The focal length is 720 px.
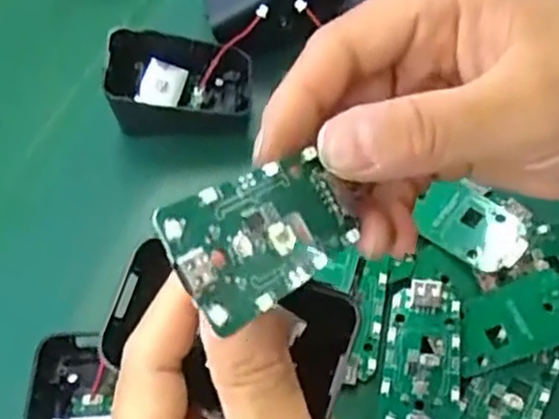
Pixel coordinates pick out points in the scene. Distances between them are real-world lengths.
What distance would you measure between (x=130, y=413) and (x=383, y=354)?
14.5 centimetres

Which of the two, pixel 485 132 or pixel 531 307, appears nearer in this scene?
pixel 485 132

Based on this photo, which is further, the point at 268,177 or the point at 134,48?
the point at 134,48

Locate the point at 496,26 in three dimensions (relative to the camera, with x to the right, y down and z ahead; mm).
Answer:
(57, -49, 190)

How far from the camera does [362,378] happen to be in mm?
298

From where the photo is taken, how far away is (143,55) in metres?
0.351

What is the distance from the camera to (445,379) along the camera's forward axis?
0.293 metres

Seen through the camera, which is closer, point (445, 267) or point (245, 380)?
point (245, 380)

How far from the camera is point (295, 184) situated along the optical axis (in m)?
0.187

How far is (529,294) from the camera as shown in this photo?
1.006 ft

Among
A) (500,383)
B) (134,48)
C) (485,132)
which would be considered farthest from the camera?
(134,48)

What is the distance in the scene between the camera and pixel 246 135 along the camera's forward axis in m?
0.366

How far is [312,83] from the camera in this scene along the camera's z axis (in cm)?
19.1

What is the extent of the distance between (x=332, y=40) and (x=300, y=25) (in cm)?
17.4

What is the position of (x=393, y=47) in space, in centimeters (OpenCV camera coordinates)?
(3.1, -4.4, 19.6)

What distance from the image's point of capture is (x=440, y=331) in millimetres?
303

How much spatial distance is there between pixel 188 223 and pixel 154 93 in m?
0.199

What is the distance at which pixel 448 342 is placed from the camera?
300 mm

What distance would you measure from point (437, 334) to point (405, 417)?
37 millimetres

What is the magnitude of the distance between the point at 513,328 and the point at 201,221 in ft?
0.611

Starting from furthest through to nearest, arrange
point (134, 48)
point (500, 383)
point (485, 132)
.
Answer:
point (134, 48) → point (500, 383) → point (485, 132)

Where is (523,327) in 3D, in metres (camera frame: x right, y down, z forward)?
(0.103, 0.050, 0.301)

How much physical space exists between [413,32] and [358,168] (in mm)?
42
